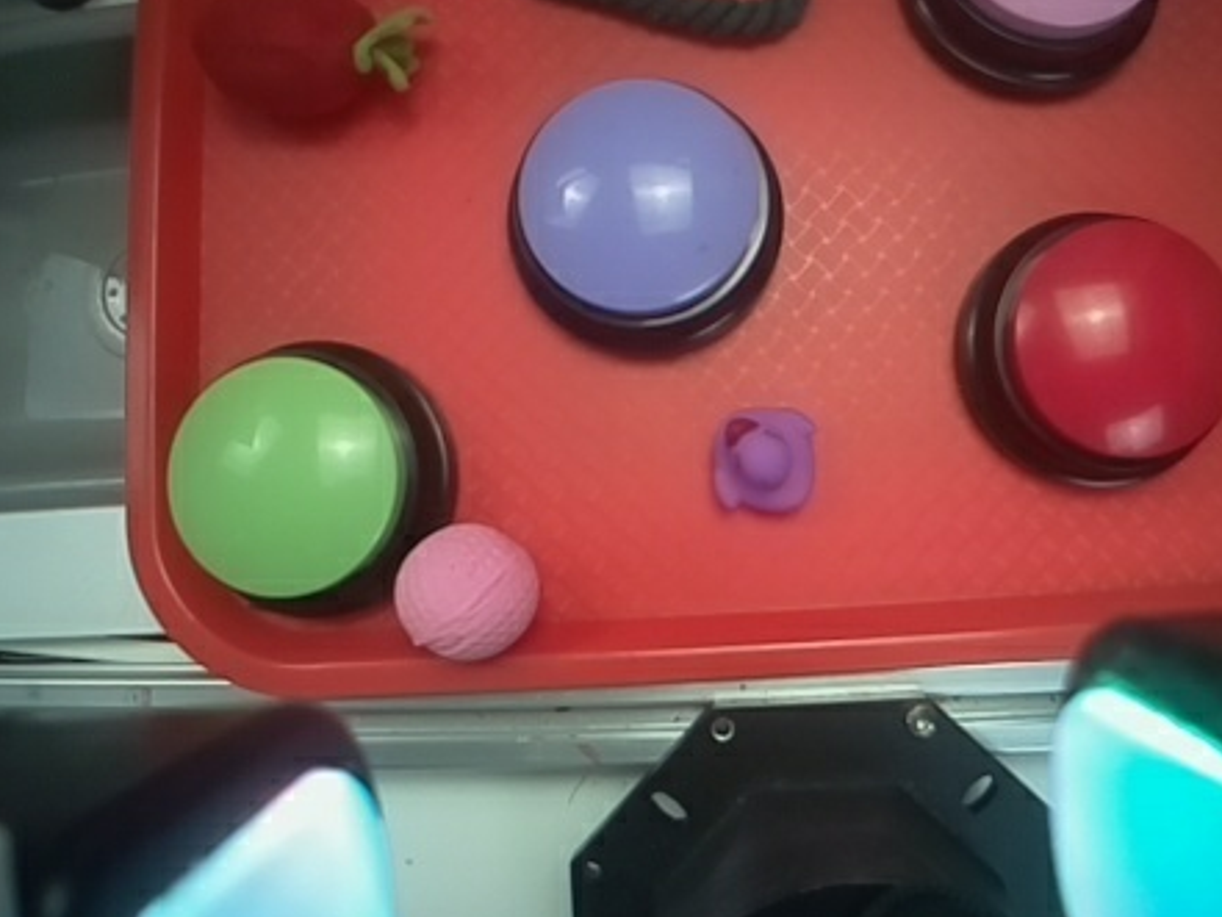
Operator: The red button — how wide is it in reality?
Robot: 7.4 cm.
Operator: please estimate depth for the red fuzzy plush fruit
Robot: 26.4 cm.
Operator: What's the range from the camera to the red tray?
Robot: 27.6 cm.
